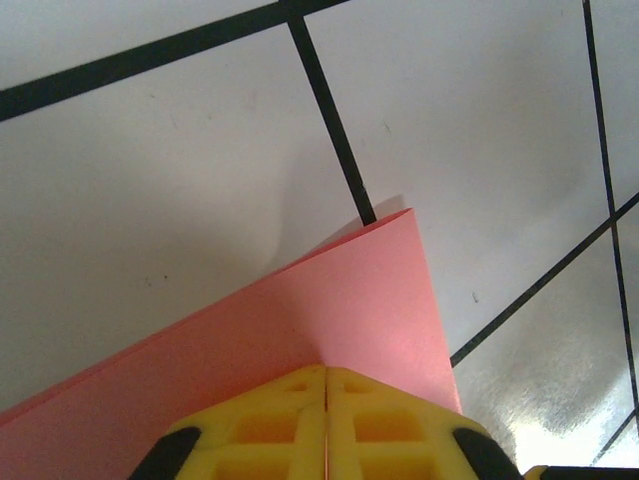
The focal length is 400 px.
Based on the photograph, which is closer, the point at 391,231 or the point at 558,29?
the point at 391,231

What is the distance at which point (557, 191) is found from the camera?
5.06 inches

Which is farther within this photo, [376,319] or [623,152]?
[623,152]

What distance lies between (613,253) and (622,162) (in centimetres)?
3.5

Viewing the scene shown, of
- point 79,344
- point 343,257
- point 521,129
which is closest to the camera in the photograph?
point 79,344

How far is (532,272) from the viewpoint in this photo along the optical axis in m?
0.128

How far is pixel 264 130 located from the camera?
0.258 feet

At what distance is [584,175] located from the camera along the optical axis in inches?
5.30

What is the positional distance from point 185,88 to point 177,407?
6.0cm

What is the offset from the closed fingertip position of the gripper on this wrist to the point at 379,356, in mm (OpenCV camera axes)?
(14, -6, 5)

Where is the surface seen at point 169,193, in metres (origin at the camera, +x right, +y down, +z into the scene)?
(-0.027, -0.009, 0.072)

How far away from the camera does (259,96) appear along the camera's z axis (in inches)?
3.04

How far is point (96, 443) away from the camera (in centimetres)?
7.1

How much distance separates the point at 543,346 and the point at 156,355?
0.128 m

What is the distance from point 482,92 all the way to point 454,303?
0.058 metres

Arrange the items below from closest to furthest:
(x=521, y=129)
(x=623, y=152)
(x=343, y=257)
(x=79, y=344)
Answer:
(x=79, y=344), (x=343, y=257), (x=521, y=129), (x=623, y=152)

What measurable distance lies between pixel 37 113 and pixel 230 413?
0.058 metres

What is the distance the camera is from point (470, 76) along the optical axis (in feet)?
0.338

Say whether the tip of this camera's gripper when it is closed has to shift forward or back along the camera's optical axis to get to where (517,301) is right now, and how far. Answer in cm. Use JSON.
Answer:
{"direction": "forward", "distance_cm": 3.3}

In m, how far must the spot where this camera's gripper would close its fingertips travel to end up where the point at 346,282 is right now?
0.026

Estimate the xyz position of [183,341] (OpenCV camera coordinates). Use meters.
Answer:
(-0.026, 0.019, 0.076)

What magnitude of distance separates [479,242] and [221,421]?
0.085 metres

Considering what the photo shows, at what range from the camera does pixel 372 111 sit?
0.090 m

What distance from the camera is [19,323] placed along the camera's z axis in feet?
0.210

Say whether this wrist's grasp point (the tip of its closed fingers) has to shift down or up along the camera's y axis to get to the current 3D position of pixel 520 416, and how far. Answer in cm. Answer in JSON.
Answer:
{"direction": "down", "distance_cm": 2.7}

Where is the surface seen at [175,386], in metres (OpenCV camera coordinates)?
(-0.028, 0.028, 0.076)
